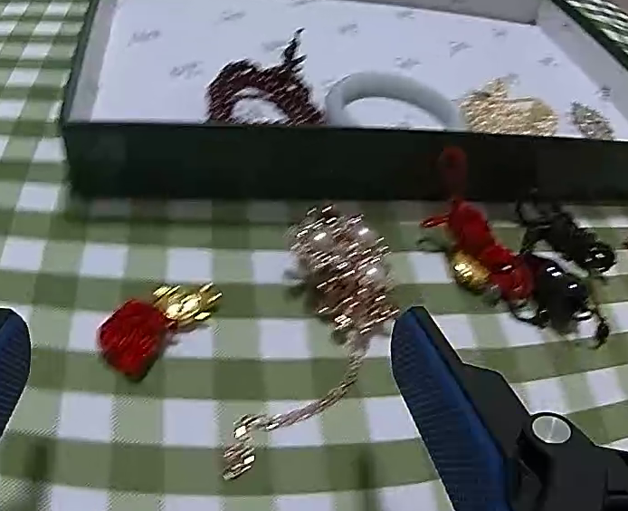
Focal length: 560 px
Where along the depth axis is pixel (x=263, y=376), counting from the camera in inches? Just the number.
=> 6.4
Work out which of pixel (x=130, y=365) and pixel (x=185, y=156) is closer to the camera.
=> pixel (x=130, y=365)
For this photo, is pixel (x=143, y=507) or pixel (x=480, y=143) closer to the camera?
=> pixel (x=143, y=507)
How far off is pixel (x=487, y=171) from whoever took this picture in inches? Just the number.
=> 8.7
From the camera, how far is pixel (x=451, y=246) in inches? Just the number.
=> 8.4
